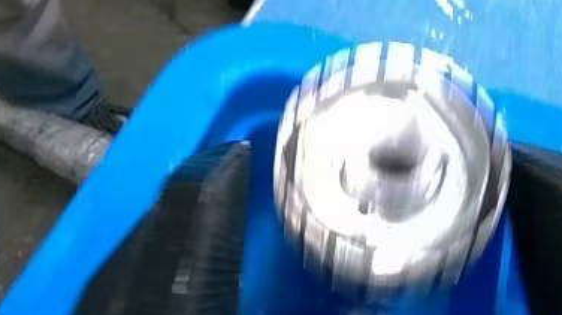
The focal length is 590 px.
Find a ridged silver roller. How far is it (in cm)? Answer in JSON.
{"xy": [393, 170], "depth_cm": 9.5}
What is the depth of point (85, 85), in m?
0.925
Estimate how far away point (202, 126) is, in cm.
11.7
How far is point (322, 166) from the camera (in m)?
0.098
